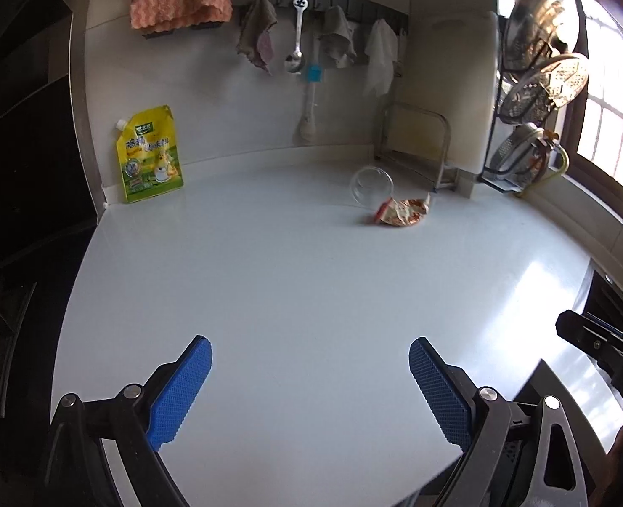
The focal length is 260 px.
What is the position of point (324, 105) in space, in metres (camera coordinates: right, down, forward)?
(0.030, -0.338, 0.522)

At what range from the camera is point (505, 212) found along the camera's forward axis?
47.9cm

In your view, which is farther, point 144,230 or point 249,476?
point 144,230

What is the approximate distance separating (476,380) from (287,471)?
17.4cm

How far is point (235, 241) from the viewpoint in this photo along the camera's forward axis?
32.0 cm

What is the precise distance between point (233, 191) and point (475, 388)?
1.488 ft

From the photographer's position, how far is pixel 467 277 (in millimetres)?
285

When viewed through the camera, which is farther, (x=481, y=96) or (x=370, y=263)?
(x=481, y=96)

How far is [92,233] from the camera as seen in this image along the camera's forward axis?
1.081ft

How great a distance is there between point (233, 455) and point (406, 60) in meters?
0.761

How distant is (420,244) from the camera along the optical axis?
0.337m

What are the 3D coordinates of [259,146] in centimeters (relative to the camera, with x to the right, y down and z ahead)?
(-11.2, -23.4, 52.3)

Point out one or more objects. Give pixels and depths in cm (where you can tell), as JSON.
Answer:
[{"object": "clear plastic cup", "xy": [371, 187]}, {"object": "metal stand", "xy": [446, 147], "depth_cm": 43.7}, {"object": "white counter", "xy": [311, 281], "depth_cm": 26.9}, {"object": "stove", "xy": [0, 323]}, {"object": "yellow-green stand-up pouch", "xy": [151, 156], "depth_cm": 40.5}, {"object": "ladle", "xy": [296, 41]}]

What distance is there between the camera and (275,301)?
9.57 inches

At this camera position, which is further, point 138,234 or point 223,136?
point 223,136

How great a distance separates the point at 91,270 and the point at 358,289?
0.353m

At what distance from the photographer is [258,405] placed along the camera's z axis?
6.30 inches

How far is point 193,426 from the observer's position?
139mm
